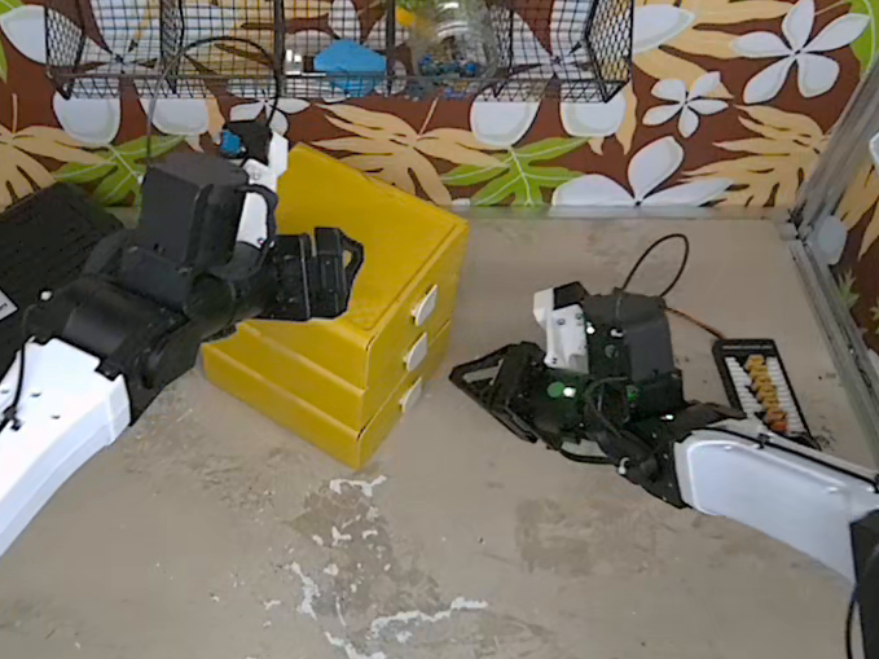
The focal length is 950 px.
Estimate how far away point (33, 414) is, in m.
0.515
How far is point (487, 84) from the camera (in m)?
0.962
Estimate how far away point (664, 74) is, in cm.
110.8
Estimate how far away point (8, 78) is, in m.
1.108
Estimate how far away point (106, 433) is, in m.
0.546
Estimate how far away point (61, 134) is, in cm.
118.7
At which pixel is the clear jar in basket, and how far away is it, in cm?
(456, 45), 99.5 cm
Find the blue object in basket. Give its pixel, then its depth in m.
(354, 69), 0.957 m
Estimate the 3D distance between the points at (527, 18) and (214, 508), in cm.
61.8
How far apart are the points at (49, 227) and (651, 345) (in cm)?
70.7
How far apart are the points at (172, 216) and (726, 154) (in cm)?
88.2
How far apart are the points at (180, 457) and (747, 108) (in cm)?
79.5
